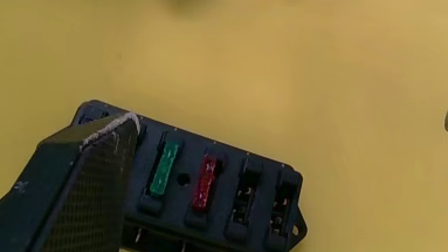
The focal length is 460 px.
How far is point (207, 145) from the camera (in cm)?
17.7
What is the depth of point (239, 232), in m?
0.162
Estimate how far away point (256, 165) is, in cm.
17.4
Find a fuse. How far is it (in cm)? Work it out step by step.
Location: (157, 188)
Edges: (155, 195), (173, 142)
Size in pixels = √((173 - 155)² + (195 - 142)²) = 56 px
Physical size ≈ 2.1 cm
Depth = focal length × physical size / size in pixels = 460 × 2.1 / 56 = 17.2 cm
